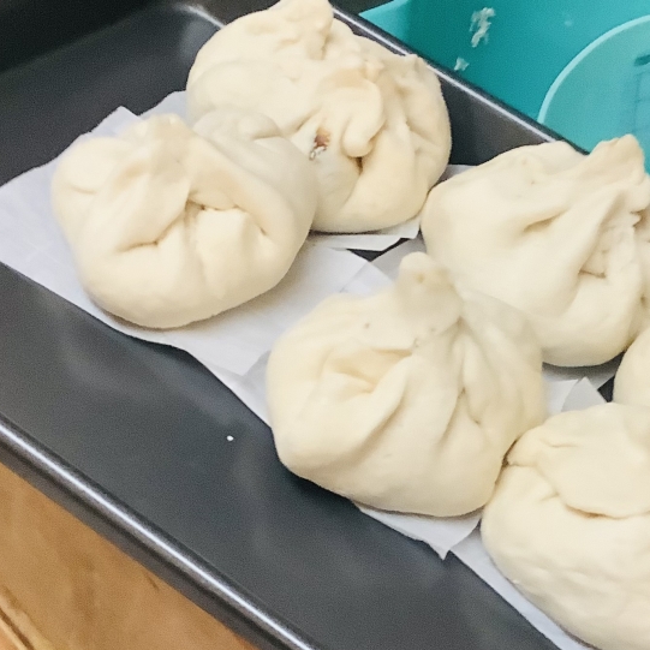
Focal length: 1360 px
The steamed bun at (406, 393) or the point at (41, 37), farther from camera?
The point at (41, 37)

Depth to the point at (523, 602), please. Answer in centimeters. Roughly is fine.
40 cm

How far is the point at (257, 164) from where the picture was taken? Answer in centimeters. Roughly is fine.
44 cm

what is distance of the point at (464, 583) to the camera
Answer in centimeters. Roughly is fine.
41 cm

